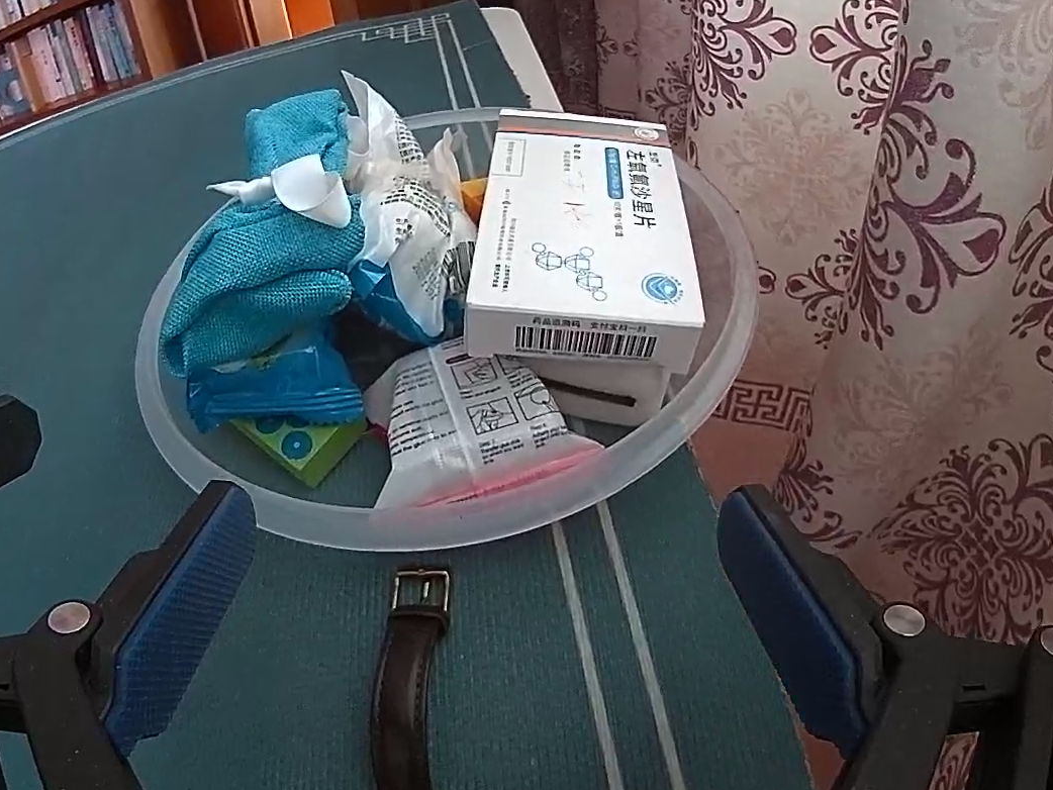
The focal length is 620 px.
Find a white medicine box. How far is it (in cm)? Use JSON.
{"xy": [585, 260], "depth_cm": 16.9}
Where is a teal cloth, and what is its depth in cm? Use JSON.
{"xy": [255, 779], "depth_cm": 12.0}
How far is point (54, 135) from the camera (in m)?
0.51
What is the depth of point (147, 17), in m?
1.13
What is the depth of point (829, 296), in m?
0.36
